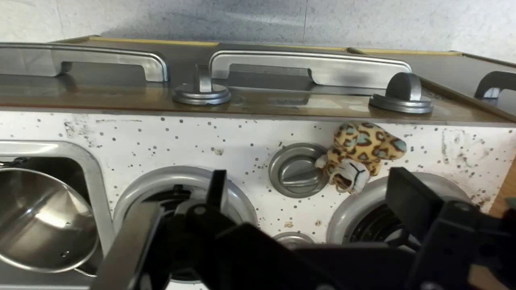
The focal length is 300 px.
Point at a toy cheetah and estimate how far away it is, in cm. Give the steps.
Position in the image: (365, 146)
Opposite edges: (329, 177), (384, 129)
Apparent size = √((384 − 329)² + (177 − 129)²) = 73 px
Actual size ≈ 5.4 cm
Distance from the camera = focal length × actual size / apparent size = 300 × 5.4 / 73 = 22.2 cm
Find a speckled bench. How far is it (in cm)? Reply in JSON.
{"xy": [237, 140], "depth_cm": 24.4}
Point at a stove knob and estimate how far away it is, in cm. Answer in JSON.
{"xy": [297, 175], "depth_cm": 25.2}
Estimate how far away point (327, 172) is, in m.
0.247
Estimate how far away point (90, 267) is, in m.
0.310
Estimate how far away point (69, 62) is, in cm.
35.4
